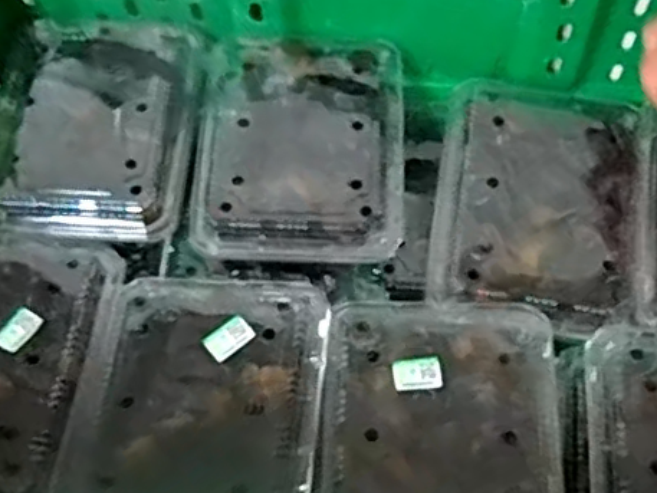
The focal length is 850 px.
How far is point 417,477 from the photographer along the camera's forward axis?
454 mm

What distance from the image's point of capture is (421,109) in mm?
648

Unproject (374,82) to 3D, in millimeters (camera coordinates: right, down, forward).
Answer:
(34, -115, 617)

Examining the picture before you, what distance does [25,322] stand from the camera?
494 millimetres

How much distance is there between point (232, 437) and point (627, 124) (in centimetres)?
33.8

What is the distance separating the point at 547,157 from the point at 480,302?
0.116m

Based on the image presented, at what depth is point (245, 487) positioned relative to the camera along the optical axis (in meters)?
0.455

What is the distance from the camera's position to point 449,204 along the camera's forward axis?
0.551 meters

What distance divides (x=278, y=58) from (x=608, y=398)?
331 mm

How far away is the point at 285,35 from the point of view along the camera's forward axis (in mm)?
610

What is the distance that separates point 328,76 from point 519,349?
24.5cm

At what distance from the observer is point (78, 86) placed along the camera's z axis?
1.979 feet

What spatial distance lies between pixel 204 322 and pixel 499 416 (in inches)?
7.22

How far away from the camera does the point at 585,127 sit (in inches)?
22.79

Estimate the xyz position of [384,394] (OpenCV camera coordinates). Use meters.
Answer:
(0.033, 0.087, 0.486)

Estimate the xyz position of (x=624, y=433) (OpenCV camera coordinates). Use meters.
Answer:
(0.160, 0.101, 0.446)

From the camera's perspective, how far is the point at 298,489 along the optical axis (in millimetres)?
448

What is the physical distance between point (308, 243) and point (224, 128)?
9.3cm
